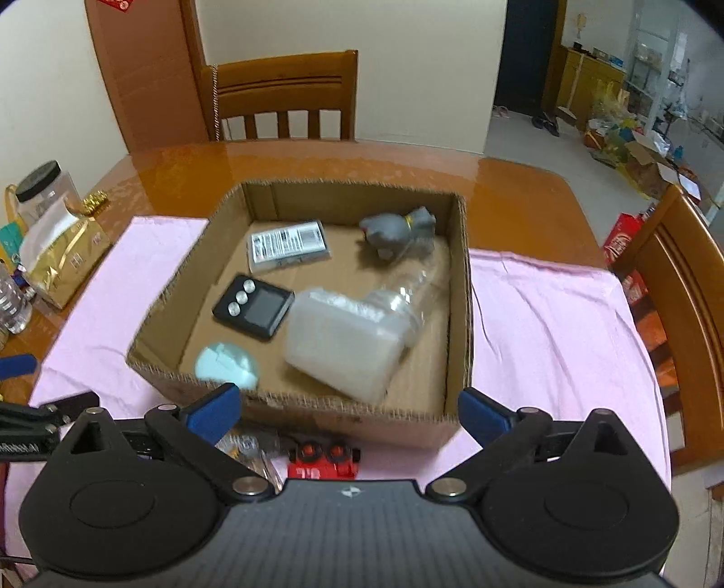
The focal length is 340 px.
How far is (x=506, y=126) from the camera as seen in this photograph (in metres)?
2.38

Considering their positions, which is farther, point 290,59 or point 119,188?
point 290,59

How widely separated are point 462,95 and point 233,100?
4.952 ft

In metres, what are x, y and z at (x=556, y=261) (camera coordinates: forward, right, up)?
(0.371, 0.262, 0.063)

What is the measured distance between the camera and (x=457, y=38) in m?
1.31

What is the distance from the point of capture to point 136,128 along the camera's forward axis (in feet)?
4.11

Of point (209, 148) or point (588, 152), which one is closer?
point (209, 148)

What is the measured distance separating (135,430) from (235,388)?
1.92 inches

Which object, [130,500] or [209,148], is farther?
[209,148]

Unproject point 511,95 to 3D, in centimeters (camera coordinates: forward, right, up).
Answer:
(275.6, 169.8, 229.0)

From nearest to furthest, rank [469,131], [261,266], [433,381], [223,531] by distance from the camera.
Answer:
[223,531], [433,381], [261,266], [469,131]

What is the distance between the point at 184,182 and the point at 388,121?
173.5cm

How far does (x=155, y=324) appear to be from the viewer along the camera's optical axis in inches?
9.67

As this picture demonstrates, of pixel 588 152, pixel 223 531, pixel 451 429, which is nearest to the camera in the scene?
pixel 223 531

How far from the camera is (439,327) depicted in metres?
0.30

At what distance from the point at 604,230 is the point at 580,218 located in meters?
1.66

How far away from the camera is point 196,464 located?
6.2 centimetres

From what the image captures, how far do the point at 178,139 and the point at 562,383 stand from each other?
84.64 inches

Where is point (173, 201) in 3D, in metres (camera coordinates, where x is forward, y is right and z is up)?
(0.462, -0.285, 0.173)

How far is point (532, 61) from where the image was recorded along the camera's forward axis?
7.850 ft

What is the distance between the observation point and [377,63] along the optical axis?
1.54m

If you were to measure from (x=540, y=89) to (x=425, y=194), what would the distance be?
3.76 metres

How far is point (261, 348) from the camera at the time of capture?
29.3 centimetres
